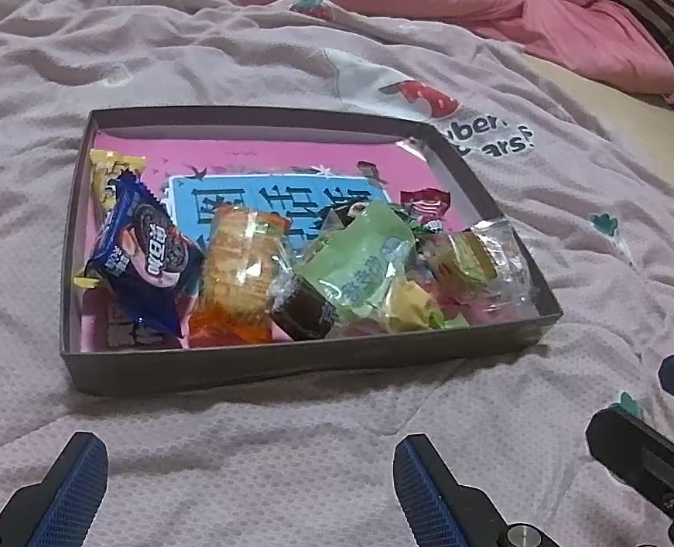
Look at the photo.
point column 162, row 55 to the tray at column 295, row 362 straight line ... 37.7 centimetres
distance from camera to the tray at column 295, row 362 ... 23.4 centimetres
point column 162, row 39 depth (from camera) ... 46.9 centimetres
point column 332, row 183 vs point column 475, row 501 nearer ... point column 475, row 501
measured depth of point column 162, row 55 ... 43.8 centimetres
